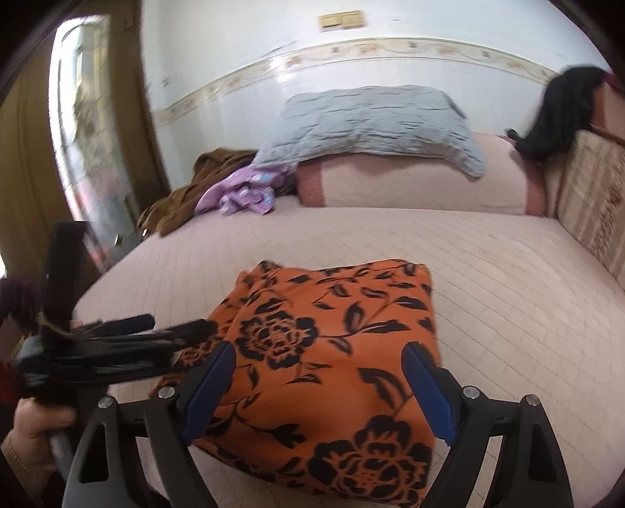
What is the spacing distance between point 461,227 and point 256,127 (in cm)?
89.9

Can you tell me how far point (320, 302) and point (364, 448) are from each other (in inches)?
5.50

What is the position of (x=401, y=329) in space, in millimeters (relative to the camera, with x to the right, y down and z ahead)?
(71, 46, 189)

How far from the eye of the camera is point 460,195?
529 mm

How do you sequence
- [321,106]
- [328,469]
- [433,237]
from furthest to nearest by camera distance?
[321,106], [433,237], [328,469]

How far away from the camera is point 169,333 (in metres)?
0.175

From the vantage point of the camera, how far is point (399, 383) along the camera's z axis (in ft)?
0.496

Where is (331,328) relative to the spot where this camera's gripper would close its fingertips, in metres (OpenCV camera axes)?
(0.011, 0.009, 0.069)

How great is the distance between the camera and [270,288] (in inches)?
10.33

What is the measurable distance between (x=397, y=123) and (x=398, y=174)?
13.9cm

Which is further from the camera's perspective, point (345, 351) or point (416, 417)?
point (345, 351)

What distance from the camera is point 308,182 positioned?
0.673m

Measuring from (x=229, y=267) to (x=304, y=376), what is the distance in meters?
0.330

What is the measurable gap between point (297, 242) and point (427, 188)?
0.377m

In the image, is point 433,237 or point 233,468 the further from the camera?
point 433,237

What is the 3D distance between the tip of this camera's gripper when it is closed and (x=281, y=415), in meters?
0.064

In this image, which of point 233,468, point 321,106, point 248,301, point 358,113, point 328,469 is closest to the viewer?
point 328,469

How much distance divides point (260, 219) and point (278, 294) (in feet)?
1.390

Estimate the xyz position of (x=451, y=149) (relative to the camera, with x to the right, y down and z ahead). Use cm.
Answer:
(33.2, -30.8, 46.3)

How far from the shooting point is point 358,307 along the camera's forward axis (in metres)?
0.216

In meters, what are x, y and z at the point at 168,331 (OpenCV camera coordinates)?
(-0.129, 0.050, 0.175)

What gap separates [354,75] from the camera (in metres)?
0.644

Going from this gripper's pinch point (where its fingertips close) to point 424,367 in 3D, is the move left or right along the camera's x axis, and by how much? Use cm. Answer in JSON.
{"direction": "right", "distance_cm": 4.4}

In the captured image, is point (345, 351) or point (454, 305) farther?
point (454, 305)

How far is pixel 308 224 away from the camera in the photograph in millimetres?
550

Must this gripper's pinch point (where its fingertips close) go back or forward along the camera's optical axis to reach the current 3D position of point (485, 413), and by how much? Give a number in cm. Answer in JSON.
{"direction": "back", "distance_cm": 7.5}

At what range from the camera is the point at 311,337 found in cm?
19.5
